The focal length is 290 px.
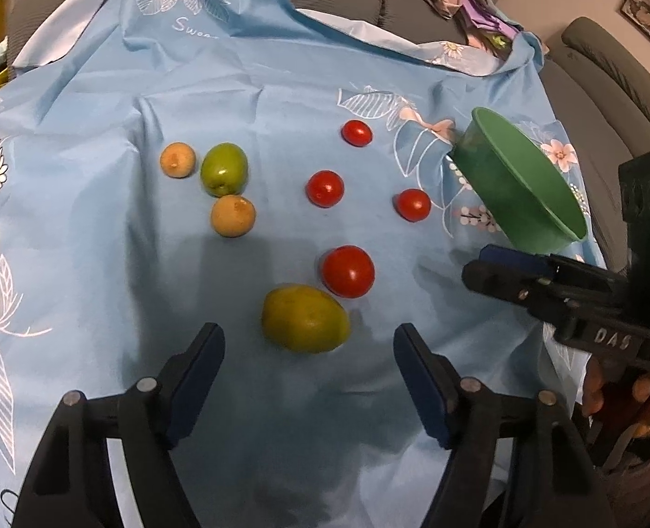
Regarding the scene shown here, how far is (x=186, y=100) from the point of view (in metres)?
0.189

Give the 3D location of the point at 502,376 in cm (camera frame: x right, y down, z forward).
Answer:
(13.5, 8.6, 17.4)

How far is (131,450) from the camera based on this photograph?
0.143 ft

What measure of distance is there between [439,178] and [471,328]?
15.3 centimetres

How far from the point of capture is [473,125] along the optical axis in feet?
0.798

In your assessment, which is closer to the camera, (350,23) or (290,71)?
(290,71)

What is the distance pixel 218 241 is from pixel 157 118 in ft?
0.422

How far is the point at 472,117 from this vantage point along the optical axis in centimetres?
24.5

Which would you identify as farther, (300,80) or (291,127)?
(300,80)

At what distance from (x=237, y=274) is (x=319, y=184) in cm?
8.5

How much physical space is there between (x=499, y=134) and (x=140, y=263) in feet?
1.402

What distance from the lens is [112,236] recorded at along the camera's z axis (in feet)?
0.383

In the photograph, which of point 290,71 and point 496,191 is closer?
point 496,191

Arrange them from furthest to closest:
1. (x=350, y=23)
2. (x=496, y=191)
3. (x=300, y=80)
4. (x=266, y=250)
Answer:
(x=350, y=23)
(x=300, y=80)
(x=496, y=191)
(x=266, y=250)

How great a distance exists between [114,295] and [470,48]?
778 millimetres

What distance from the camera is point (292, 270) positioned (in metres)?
0.174

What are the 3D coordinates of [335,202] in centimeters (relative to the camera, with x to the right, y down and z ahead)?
(0.8, -4.5, 20.5)

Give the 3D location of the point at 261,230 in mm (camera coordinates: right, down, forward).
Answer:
(-41, -22, 181)

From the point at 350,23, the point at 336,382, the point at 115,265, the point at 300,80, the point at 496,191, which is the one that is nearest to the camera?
the point at 115,265

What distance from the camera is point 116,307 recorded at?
106 millimetres

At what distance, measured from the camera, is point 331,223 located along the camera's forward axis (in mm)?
203

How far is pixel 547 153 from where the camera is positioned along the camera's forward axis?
531 mm

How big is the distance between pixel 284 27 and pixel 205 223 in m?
0.437
